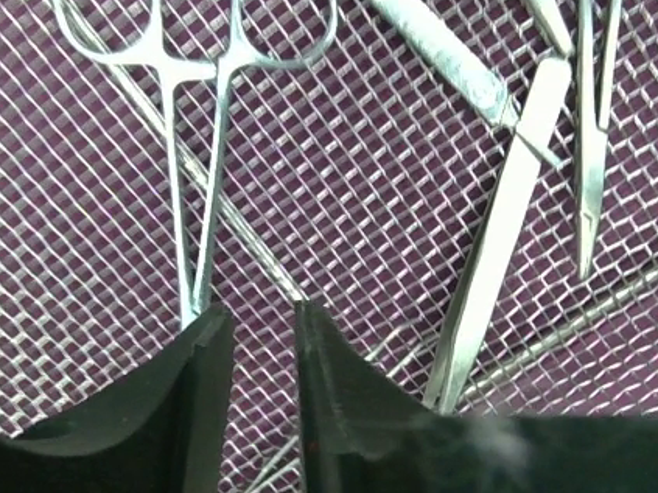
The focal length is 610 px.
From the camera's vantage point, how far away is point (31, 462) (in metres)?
0.04

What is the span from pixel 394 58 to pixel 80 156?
9.1cm

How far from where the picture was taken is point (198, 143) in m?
0.17

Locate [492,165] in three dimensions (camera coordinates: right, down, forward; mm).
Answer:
(47, -23, 178)

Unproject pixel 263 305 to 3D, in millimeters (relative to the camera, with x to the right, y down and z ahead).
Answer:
(-20, 18, 186)

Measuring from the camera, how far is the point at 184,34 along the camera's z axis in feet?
0.52

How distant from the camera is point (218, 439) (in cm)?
12.9

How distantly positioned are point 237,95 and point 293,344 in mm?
77

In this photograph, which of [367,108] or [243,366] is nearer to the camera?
[367,108]

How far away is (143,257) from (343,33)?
0.09 m

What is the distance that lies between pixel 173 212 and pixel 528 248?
106mm

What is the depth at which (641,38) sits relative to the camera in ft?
0.55

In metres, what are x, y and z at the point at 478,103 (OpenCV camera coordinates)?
(0.040, -0.039, 0.167)

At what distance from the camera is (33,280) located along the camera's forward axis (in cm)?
17.7

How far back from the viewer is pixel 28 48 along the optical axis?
15.7cm

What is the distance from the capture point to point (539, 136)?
171 millimetres

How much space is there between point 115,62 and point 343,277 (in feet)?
0.29

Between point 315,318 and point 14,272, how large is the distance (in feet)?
0.34

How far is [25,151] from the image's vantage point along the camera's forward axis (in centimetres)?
16.5

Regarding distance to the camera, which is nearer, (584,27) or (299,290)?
(584,27)

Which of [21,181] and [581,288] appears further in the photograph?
[581,288]
